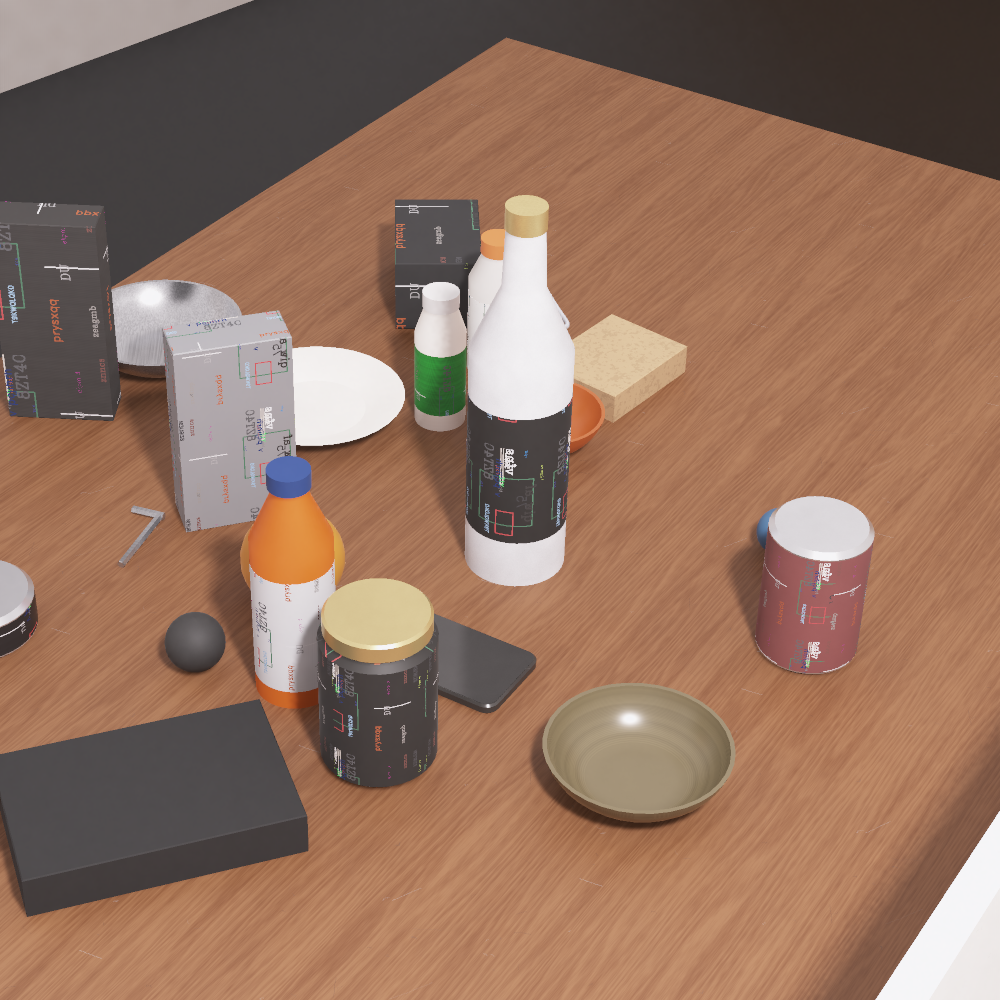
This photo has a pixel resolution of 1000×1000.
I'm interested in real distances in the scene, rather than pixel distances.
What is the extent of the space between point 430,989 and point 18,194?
2966mm

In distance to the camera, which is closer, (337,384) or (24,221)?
(24,221)

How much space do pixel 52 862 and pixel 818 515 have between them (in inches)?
22.60

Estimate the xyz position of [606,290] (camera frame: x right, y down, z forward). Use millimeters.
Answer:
(97, -191, 2006)

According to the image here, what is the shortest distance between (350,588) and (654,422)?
0.466 metres

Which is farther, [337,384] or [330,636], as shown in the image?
[337,384]

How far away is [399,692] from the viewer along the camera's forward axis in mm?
1419

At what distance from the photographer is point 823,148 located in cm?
224.7

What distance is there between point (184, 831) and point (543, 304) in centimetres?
44.0

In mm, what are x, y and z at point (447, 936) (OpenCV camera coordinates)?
(-33, 271, 1366)

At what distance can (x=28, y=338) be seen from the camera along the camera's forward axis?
5.811 ft

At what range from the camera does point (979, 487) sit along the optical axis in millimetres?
1770

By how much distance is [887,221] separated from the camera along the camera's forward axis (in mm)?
2125

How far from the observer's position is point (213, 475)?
1672 mm

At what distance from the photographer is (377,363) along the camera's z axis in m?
1.865

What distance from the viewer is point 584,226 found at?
6.897 feet

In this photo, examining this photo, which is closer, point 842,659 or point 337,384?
point 842,659
